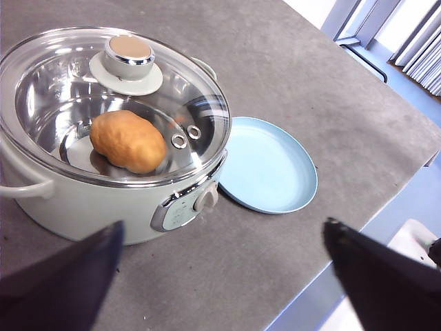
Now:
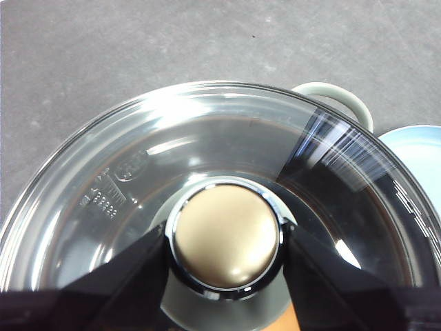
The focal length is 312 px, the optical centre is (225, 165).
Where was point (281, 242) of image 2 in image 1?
[152, 56]
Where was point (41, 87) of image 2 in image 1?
[10, 37]
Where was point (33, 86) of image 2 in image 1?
[4, 35]
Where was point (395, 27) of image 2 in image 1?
[259, 77]
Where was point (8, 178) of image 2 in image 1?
out of view
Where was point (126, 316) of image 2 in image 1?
on the gripper
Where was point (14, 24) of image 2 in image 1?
out of view
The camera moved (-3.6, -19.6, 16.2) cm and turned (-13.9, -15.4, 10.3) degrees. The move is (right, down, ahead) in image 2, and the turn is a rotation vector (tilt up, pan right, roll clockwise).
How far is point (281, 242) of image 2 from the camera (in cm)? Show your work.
Match in image 1: (152, 56)
Lens distortion: small
Without the rotation = (152, 56) rotated by (13.9, 15.4, -10.3) degrees = (207, -23)
Shift in y = -23 - 242 = -265 px
Pixels from centre = -23 - 165 = -188 px
Depth = (focal length * move down - pixels from centre * move ahead) / shift = (312 * (-19.6) - (-188) * 16.2) / (-265) = (-6115.2 - (-3045.6)) / (-265) = -3069.6 / (-265) = 11.6 cm
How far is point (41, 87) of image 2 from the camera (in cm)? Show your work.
Match in image 1: (10, 37)
Lens distortion: small
Without the rotation = (10, 37) rotated by (13.9, 15.4, -10.3) degrees = (76, 0)
Shift in y = 0 - 87 = -87 px
Pixels from centre = 0 - 165 = -165 px
Depth = (focal length * move down - pixels from centre * move ahead) / shift = (312 * (-19.6) - (-165) * 16.2) / (-87) = (-6115.2 - (-2673)) / (-87) = -3442.2 / (-87) = 39.6 cm
